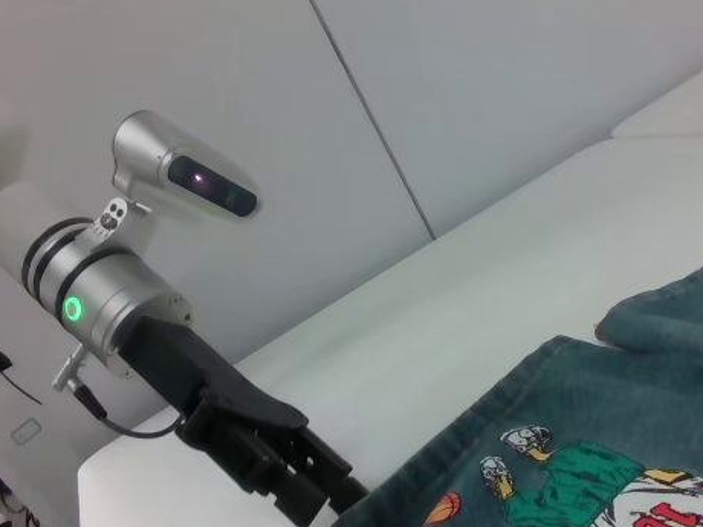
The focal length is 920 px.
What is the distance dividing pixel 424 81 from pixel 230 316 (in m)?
0.29

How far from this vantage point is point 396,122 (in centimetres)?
89.0

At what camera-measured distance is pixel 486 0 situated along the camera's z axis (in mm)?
888

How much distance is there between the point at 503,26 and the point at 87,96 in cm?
39.1

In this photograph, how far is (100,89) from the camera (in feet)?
2.65

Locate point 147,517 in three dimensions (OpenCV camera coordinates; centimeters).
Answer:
(-14.5, 18.1, 66.0)

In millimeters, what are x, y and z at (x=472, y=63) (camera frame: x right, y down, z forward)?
(117, -192, 896)

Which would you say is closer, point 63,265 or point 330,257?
point 63,265

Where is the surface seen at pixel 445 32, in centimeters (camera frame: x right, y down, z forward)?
(8.9, -21.8, 88.4)

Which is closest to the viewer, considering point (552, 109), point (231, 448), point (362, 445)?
point (231, 448)

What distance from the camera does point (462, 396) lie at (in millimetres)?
573

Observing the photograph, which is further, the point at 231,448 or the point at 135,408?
the point at 135,408

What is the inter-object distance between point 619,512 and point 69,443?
0.63m

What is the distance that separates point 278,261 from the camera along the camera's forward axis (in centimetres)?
88.9

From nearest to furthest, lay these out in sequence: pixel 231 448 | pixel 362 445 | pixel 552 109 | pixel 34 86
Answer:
pixel 231 448 < pixel 362 445 < pixel 34 86 < pixel 552 109

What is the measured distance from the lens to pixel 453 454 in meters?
0.50

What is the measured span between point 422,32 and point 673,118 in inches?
9.68

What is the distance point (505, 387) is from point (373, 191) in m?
0.41

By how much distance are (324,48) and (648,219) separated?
342mm

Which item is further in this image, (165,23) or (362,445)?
(165,23)

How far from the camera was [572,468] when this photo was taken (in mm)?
437

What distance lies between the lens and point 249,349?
901 mm

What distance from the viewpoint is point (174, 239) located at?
857mm
